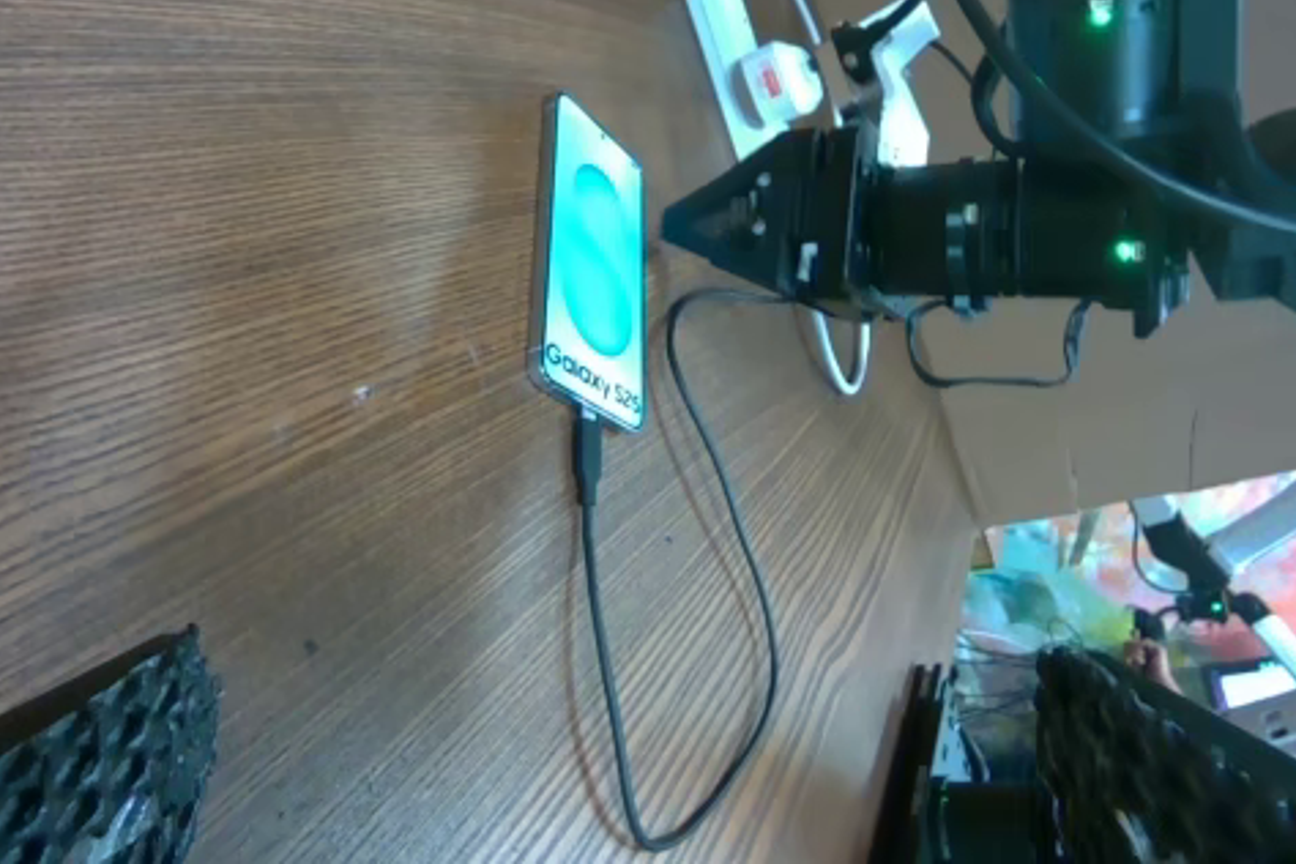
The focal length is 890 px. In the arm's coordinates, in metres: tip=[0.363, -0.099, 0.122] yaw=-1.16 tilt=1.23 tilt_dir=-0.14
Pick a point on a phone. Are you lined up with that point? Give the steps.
Phone: at (591, 293)
Spot straight below the gripper: (14, 743)
Offset right in the picture ≈ 0.166 m
Offset up in the picture ≈ 0.189 m
Picture right, in the arm's axes = (cos(yaw), sin(yaw)) = (cos(-1.16), sin(-1.16)) = (0.399, -0.917)
Picture up, in the arm's axes = (-sin(yaw), cos(yaw)) = (0.917, 0.399)
Move = offset right * picture right + offset up * picture up = 0.166 * (0.399, -0.917) + 0.189 * (0.917, 0.399) = (0.240, -0.077) m
Target = tip + move = (0.363, -0.099) + (0.240, -0.077) = (0.603, -0.176) m
Distance to move = sqrt(0.240^2 + (-0.077)^2) = 0.252 m
Lined up (within 0.02 m)? 0.252 >= 0.02, so no
